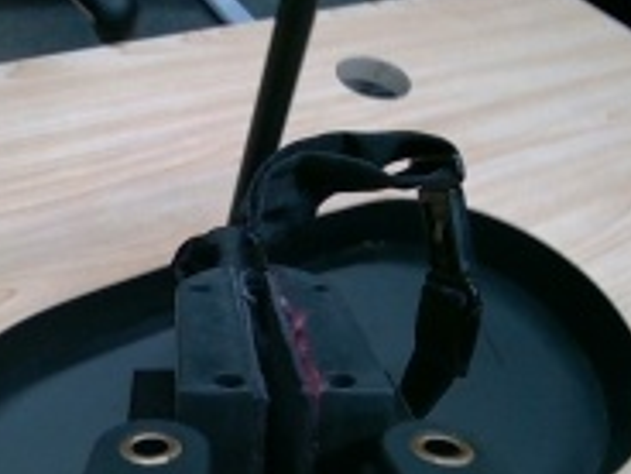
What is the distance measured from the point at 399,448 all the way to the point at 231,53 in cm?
44.5

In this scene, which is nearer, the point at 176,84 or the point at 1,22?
the point at 176,84

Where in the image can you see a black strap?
[378,170]

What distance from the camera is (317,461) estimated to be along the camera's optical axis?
0.259 ft

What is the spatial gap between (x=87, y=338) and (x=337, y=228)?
128mm

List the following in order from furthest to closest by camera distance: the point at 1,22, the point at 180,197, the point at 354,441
the point at 1,22 > the point at 180,197 > the point at 354,441

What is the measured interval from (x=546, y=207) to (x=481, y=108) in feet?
0.306

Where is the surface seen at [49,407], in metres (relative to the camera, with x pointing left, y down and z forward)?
(0.102, 0.065, 0.271)

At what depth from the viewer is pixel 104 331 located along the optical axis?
295 millimetres

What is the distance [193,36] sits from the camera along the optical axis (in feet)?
1.630

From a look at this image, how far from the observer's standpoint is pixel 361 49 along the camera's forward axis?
20.78 inches

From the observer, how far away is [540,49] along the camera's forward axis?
0.583 meters

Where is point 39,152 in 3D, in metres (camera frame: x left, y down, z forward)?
(0.145, -0.045, 0.378)

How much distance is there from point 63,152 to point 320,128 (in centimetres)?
15.2

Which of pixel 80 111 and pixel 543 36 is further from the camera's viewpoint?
pixel 543 36

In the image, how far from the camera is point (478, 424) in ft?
1.048

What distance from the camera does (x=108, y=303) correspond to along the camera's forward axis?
286mm

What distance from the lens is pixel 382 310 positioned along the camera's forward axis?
351 mm
